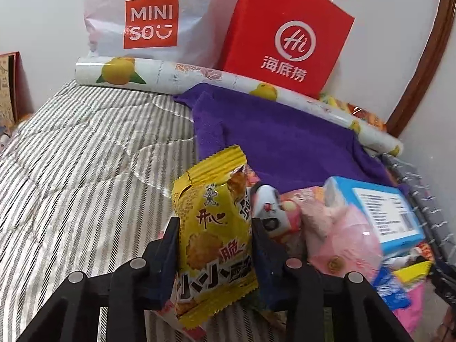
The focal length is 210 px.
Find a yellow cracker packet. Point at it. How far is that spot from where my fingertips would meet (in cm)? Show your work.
Where the fingertips would meet: pixel (214, 224), depth ≈ 13.1 cm
Yellow cracker packet: pixel (215, 274), depth ≈ 8.9 cm
Forward = object depth − fingertip depth = 8.9 − 13.1 = -4.2 cm
Right of the fingertips ≈ 0.0 cm
Down from the fingertips ≈ 1.3 cm
Straight-line distance = √(forward² + right² + down²) = √((-4.2)² + 0.0² + 1.3²) = 4.4 cm
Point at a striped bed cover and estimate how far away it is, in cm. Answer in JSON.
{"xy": [77, 192], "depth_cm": 15.9}
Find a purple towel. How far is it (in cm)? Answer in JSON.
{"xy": [294, 150], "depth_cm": 30.6}
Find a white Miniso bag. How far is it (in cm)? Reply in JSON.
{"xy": [127, 2], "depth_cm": 23.6}
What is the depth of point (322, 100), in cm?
45.0
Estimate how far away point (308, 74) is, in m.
0.376
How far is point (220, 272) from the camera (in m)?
0.090
